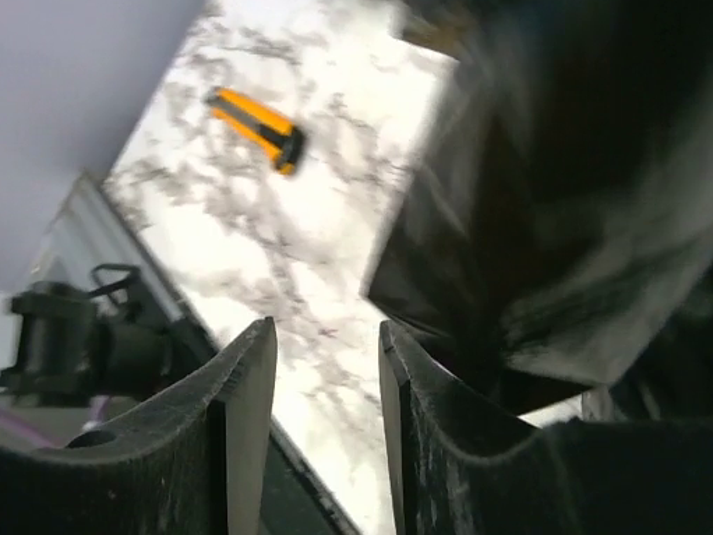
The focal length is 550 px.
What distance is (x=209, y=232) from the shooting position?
0.487m

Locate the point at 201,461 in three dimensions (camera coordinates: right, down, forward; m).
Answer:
(-0.023, 0.028, 0.080)

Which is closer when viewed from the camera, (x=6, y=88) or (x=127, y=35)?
(x=6, y=88)

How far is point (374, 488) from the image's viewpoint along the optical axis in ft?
1.124

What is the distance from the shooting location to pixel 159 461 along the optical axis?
0.063 m

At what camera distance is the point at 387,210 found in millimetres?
380

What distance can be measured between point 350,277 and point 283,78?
20.0 centimetres

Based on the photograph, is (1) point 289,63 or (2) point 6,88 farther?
(2) point 6,88

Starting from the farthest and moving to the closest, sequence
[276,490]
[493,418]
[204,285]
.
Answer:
[204,285] > [276,490] > [493,418]

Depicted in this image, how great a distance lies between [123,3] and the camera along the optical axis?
0.566 metres

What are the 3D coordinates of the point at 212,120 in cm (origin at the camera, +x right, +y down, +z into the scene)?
(-13.7, -14.0, 51.7)

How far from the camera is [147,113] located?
23.28 inches

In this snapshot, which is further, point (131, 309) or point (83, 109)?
point (83, 109)

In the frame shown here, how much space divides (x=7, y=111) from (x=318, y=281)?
409 millimetres

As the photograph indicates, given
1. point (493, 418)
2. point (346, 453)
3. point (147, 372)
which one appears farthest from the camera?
point (147, 372)

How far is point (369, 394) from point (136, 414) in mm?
283

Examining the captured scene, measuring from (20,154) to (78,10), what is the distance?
0.169 meters

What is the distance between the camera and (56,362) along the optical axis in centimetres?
36.7

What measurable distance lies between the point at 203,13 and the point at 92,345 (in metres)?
0.369

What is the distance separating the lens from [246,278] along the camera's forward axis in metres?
0.448

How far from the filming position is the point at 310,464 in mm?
374

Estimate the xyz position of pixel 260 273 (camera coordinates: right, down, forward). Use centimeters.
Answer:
(-7.8, 0.4, 43.9)

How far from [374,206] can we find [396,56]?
115 mm
